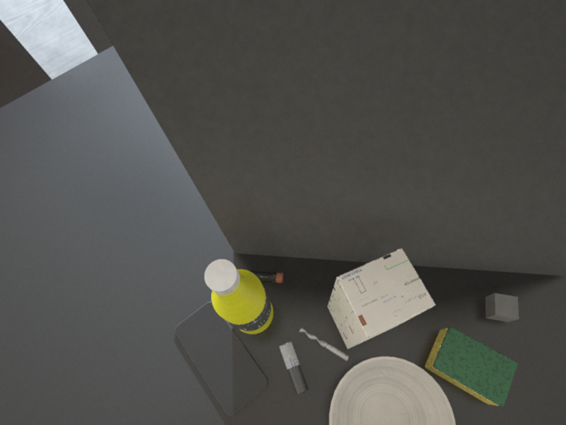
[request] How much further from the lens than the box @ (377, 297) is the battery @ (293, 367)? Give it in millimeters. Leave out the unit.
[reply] 132
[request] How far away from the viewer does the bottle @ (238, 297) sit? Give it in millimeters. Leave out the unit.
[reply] 379
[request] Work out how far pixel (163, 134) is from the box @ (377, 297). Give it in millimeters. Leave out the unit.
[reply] 503
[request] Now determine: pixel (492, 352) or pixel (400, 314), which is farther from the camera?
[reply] pixel (492, 352)
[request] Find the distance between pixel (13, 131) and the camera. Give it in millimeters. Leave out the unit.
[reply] 714
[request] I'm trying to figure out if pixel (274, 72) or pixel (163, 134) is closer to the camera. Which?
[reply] pixel (274, 72)
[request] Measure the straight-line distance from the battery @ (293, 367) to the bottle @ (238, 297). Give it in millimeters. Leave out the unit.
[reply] 187
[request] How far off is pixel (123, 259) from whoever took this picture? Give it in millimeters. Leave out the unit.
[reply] 600
